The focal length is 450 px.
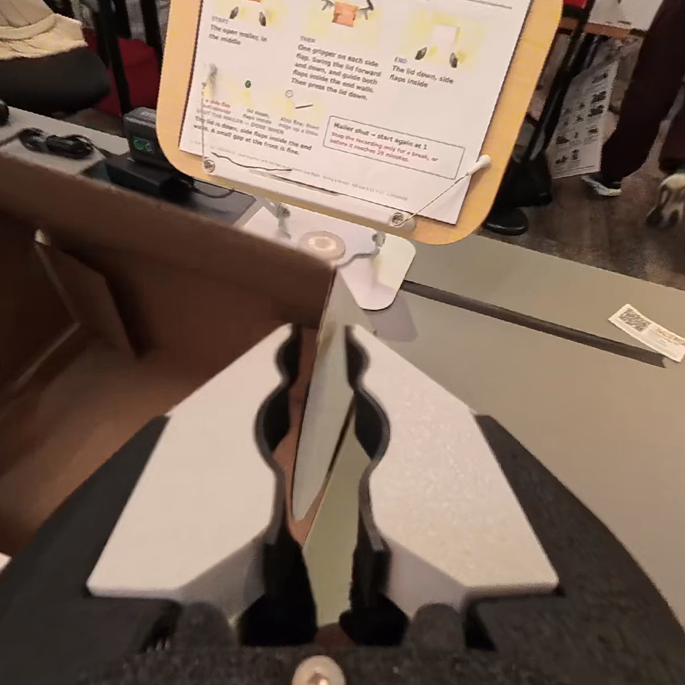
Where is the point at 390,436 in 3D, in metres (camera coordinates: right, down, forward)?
(0.009, 0.019, 0.089)

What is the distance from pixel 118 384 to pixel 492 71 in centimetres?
42.6

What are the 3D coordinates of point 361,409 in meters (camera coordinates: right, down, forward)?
(0.004, 0.016, 0.105)

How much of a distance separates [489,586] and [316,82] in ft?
1.51

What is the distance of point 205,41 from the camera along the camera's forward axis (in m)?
0.45

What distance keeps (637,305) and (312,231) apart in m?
0.44

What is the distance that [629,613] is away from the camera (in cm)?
5.9

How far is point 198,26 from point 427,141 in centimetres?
24.2

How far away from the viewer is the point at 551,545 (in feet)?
0.22

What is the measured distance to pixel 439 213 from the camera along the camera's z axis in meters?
0.43

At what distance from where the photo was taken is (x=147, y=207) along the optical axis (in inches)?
6.06

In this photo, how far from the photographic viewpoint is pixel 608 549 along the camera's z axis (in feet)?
0.22

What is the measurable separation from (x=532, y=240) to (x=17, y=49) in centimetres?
206.1

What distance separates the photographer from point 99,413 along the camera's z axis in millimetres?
385

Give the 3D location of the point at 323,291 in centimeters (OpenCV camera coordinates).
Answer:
(-0.7, -1.7, 15.5)

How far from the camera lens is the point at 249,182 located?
0.44 m

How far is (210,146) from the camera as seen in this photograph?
18.06 inches
